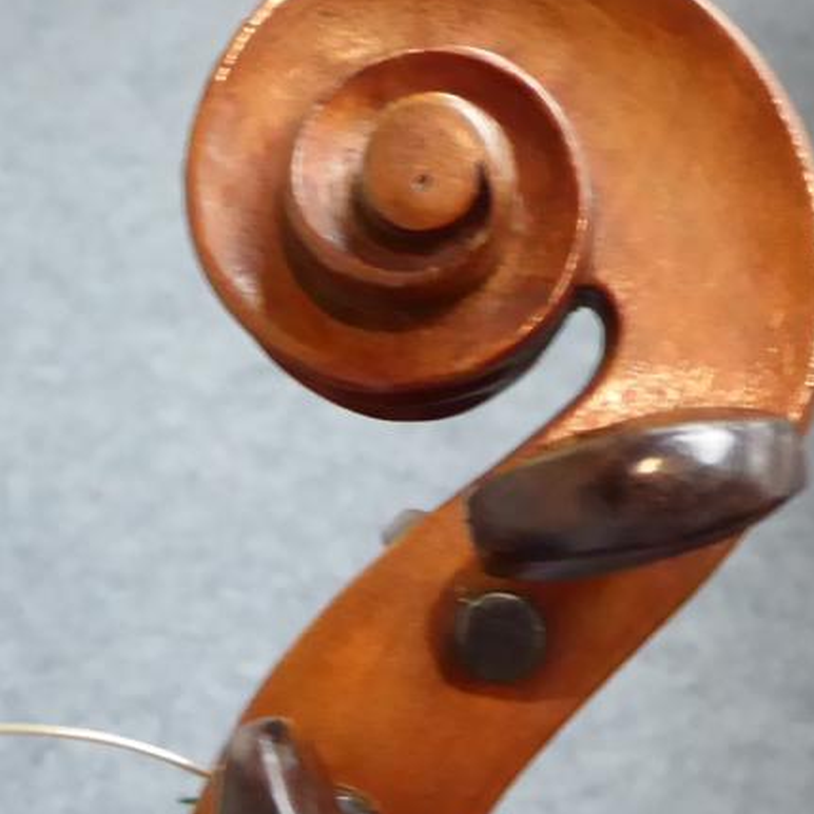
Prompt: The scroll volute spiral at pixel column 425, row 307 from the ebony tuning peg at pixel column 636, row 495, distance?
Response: 1.4 inches.

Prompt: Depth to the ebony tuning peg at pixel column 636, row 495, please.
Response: 9.1 inches.

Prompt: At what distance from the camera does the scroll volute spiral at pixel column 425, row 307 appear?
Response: 10.2 inches.

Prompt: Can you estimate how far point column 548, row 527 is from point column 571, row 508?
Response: 0.1 inches.

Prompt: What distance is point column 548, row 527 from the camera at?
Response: 9.3 inches.

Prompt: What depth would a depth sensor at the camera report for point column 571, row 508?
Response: 9.2 inches.

